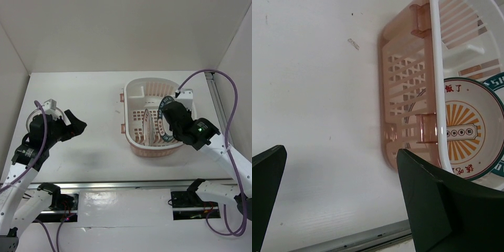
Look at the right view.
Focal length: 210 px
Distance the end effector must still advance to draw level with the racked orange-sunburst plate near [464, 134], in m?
approx. 0.152 m
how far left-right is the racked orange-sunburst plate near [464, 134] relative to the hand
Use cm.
21.9 cm right
